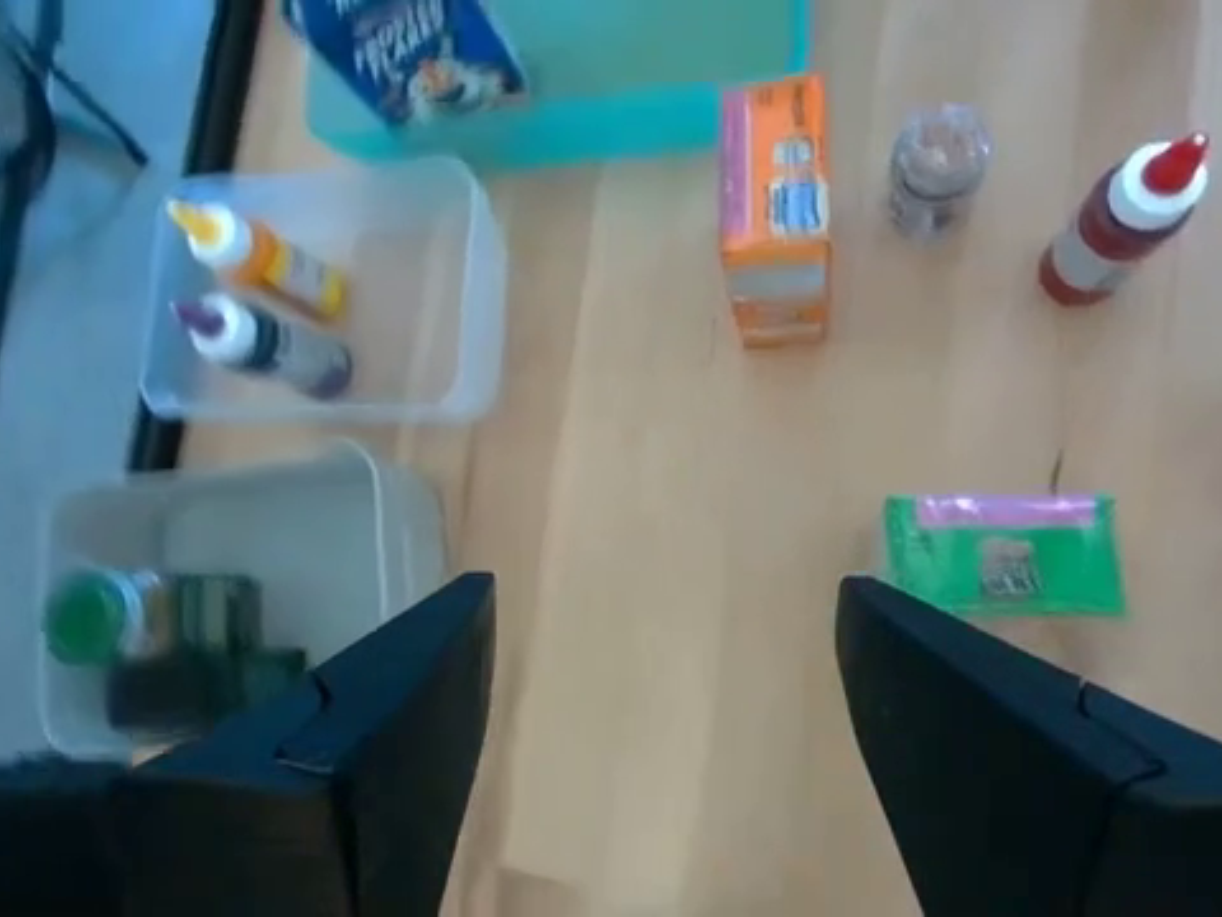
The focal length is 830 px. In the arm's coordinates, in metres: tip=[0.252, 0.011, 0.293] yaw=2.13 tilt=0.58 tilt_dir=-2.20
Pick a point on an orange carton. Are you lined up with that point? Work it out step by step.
Orange carton: pixel (775, 177)
Going straight down, the gripper lands at: (763, 619)
Error right in the image: about 0.017 m
Error up in the image: about 0.157 m
Image right, in the arm's axes = (cos(yaw), sin(yaw)) = (cos(2.13), sin(2.13)) = (-0.531, 0.848)
Image up, in the arm's axes = (-sin(yaw), cos(yaw)) = (-0.848, -0.531)
Move = error right * image right + error up * image up = 0.017 * (-0.531, 0.848) + 0.157 * (-0.848, -0.531) = (-0.142, -0.069) m
New position = tip + move = (0.252, 0.011) + (-0.142, -0.069) = (0.110, -0.058) m
Distance to move = sqrt((-0.142)^2 + (-0.069)^2) = 0.158 m
Lined up (within 0.02 m)? 0.158 >= 0.02, so no
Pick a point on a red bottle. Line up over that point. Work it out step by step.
Red bottle: pixel (1144, 199)
Going straight down, the gripper lands at: (763, 619)
Error right in the image: about 0.146 m
Error up in the image: about 0.146 m
Image right, in the arm's axes = (cos(yaw), sin(yaw)) = (cos(2.13), sin(2.13)) = (-0.531, 0.848)
Image up, in the arm's axes = (-sin(yaw), cos(yaw)) = (-0.848, -0.531)
Move = error right * image right + error up * image up = 0.146 * (-0.531, 0.848) + 0.146 * (-0.848, -0.531) = (-0.201, 0.046) m
New position = tip + move = (0.252, 0.011) + (-0.201, 0.046) = (0.051, 0.057) m
Distance to move = sqrt((-0.201)^2 + 0.046^2) = 0.206 m
Lined up already (within 0.02 m)? 0.206 >= 0.02, so no
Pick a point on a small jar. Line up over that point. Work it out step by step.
Small jar: pixel (945, 149)
Going straight down, the gripper lands at: (763, 619)
Error right in the image: about 0.088 m
Error up in the image: about 0.196 m
Image right, in the arm's axes = (cos(yaw), sin(yaw)) = (cos(2.13), sin(2.13)) = (-0.531, 0.848)
Image up, in the arm's axes = (-sin(yaw), cos(yaw)) = (-0.848, -0.531)
Move = error right * image right + error up * image up = 0.088 * (-0.531, 0.848) + 0.196 * (-0.848, -0.531) = (-0.213, -0.029) m
New position = tip + move = (0.252, 0.011) + (-0.213, -0.029) = (0.039, -0.018) m
Distance to move = sqrt((-0.213)^2 + (-0.029)^2) = 0.215 m
Lined up already (within 0.02 m)? 0.215 >= 0.02, so no
